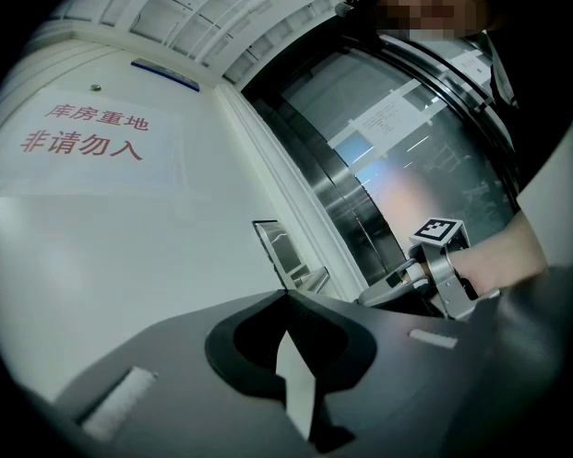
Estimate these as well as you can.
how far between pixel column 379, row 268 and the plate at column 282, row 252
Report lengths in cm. 56.8
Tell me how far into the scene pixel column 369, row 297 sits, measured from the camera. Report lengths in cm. 17.4
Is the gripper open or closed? The gripper looks closed, with its tips meeting.
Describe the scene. A wide-angle wrist camera looks past a dark gripper at a pale door or wall bearing a paper sign with red Chinese characters. To the right is a dark-framed glass panel with papers stuck on it. A person's arm reaches in at the right, near a device with a black-and-white square marker.
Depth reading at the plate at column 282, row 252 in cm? 23.9
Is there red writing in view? Yes, there are red Chinese characters on a sign at the left.
